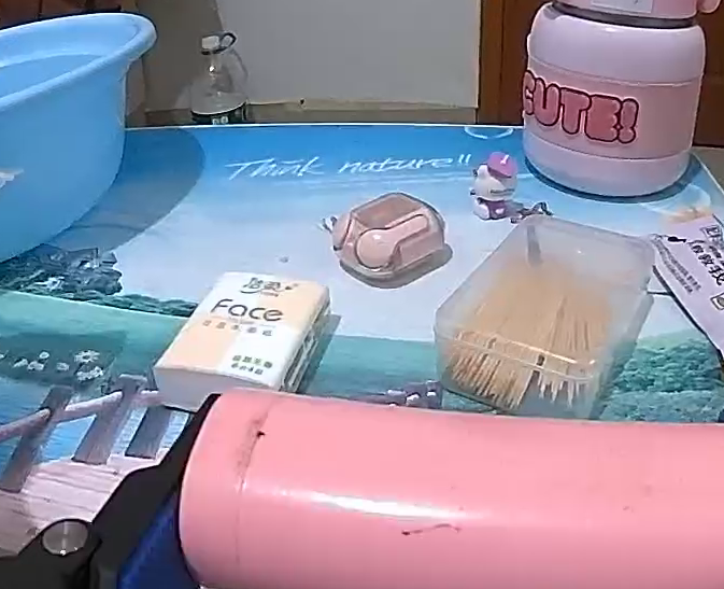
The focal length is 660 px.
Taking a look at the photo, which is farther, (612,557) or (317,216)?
(317,216)

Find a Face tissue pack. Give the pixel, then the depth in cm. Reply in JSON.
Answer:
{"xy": [244, 338], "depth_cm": 23.5}

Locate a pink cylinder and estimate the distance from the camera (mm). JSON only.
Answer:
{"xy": [484, 519], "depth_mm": 85}

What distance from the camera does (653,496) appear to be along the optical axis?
8.2 cm

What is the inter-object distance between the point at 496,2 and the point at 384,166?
1328mm

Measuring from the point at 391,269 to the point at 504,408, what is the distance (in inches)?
3.50

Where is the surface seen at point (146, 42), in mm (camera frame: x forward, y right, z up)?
(335, -125, 135)

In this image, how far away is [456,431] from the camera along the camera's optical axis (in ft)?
0.311

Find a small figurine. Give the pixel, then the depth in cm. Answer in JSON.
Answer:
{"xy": [497, 187], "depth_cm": 32.6}

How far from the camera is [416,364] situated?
0.252 meters

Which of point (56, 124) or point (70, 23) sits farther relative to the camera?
point (70, 23)

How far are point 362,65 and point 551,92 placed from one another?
57.78 inches

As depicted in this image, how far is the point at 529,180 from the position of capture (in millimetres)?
377

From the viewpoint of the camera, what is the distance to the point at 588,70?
1.018 ft

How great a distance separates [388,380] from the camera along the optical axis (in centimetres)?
24.5

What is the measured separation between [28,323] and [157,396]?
0.094 meters

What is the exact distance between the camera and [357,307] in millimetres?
285

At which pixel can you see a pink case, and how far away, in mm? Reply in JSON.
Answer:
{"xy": [384, 236], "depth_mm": 285}

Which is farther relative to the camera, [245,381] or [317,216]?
[317,216]

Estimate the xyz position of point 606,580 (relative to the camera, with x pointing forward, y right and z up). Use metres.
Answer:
(0.080, 0.031, -0.040)

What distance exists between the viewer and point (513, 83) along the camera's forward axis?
1.635 meters
